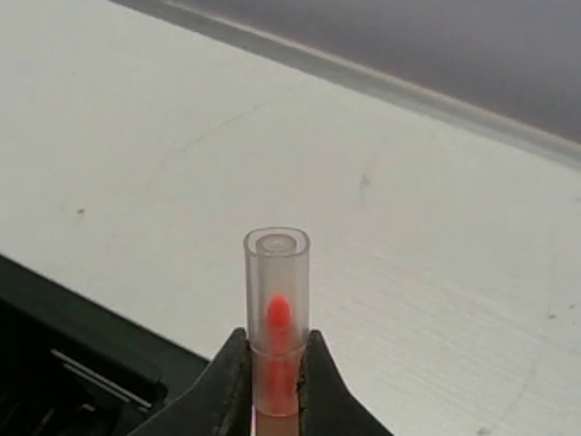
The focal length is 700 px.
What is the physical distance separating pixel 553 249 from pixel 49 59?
1.207ft

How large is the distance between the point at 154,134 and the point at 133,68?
2.62 inches

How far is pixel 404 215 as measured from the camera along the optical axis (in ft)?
1.362

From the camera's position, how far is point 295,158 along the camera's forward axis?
446 millimetres

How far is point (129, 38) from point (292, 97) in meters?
0.135

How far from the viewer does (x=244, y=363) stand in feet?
0.406

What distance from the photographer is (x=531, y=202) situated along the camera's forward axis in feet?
1.360

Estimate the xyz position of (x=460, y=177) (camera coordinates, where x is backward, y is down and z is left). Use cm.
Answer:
(-42.9, -2.4, -10.4)

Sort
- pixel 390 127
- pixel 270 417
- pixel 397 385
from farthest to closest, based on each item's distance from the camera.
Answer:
pixel 390 127 → pixel 397 385 → pixel 270 417

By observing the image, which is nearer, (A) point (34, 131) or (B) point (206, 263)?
(B) point (206, 263)

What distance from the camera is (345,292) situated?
0.387 meters

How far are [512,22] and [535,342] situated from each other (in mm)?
188

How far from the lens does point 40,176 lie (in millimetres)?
450

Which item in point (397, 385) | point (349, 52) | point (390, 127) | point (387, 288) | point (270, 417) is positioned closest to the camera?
point (270, 417)

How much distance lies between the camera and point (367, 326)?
1.227 ft

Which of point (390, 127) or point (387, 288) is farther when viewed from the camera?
point (390, 127)

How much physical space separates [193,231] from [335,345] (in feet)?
0.367

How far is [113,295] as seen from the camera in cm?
39.5

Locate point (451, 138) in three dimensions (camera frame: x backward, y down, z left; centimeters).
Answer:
(-44.8, -5.0, -10.2)

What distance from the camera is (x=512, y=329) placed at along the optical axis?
0.367m

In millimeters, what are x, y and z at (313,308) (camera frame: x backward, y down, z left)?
(-383, 50, -13)

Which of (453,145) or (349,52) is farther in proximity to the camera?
(349,52)

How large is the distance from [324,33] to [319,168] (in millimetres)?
118
